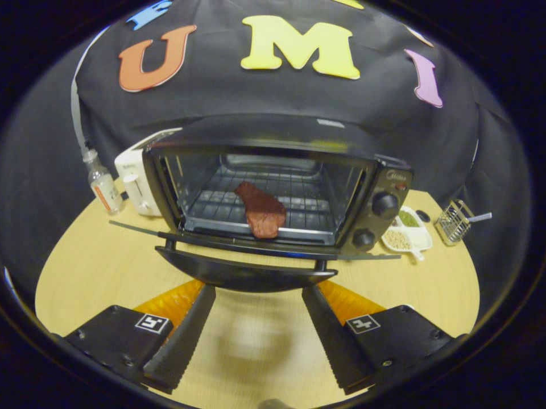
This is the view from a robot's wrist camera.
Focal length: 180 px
I'm checking: the black toaster oven at (285,187) further than 0.7 meters from the camera?
Answer:
No.
I'm checking: pixel (160,120) further than 0.31 meters from the camera?
Answer:
Yes.
I'm checking: pixel (356,245) further than 0.18 meters from the camera?
Answer:
Yes.
